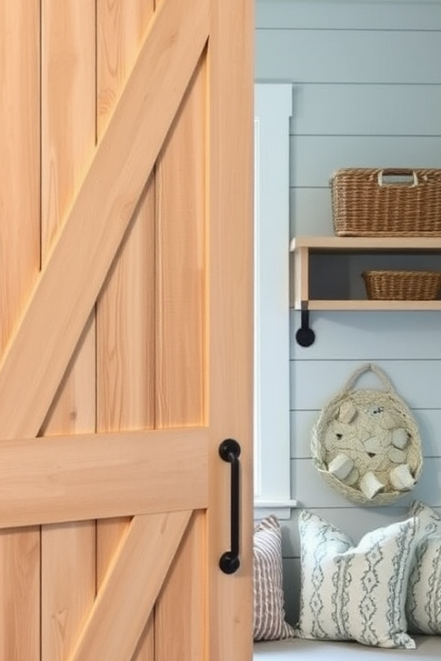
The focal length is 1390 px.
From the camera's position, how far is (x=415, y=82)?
433cm

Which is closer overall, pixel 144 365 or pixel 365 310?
pixel 144 365

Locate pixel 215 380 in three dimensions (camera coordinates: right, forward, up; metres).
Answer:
(-0.01, 2.60, -0.09)

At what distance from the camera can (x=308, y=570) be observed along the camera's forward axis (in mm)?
4085

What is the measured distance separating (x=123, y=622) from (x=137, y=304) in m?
0.59

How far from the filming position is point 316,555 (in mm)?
4077

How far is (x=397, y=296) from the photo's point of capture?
414 centimetres

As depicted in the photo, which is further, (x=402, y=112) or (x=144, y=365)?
(x=402, y=112)

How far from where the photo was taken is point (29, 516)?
2.48 metres

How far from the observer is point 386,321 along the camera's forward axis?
170 inches

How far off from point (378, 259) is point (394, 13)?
0.74m

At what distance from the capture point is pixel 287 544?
14.1 ft

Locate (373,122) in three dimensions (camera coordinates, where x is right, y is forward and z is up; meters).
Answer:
(0.47, 4.34, 0.63)

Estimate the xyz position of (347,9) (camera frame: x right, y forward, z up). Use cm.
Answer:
(39, 434, 97)

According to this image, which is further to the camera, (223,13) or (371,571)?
(371,571)

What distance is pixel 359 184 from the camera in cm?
406

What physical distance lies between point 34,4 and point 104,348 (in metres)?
0.62

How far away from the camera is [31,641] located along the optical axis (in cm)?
251

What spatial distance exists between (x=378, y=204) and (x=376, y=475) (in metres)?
0.82

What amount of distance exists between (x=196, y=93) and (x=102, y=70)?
0.18 m

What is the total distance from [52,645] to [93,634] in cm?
8
